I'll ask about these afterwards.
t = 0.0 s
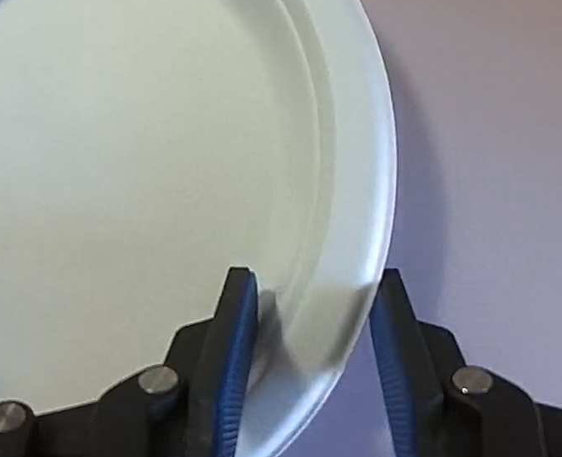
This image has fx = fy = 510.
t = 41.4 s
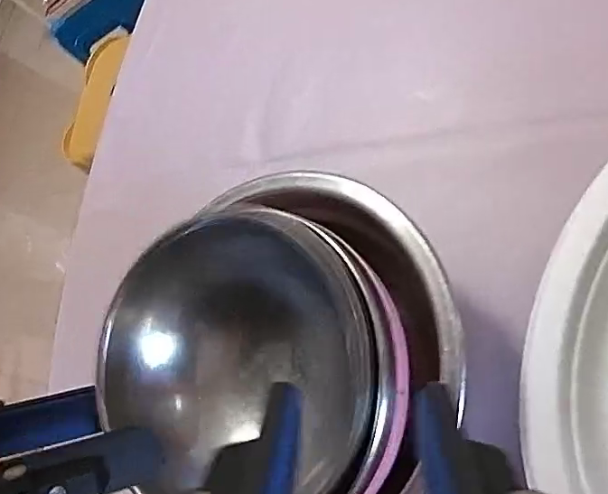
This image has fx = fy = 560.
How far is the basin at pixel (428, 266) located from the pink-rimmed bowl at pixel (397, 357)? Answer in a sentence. I'd say 33 millimeters.
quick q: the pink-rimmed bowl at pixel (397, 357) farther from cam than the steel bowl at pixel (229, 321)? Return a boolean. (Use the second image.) False
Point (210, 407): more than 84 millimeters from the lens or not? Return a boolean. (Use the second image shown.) True
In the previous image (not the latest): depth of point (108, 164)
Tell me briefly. About 153 millimeters.
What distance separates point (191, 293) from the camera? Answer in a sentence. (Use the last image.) It's roughly 197 millimeters from the lens.
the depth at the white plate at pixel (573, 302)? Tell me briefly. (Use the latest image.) Around 173 millimeters.
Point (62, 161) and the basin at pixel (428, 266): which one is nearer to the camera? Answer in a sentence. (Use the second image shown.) The nearer one is the basin at pixel (428, 266).
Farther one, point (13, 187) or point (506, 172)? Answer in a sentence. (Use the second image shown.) That would be point (13, 187).
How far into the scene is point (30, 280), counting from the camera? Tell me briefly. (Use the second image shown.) Depth: 1874 millimeters.
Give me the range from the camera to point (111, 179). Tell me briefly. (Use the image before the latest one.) Close to 152 millimeters.
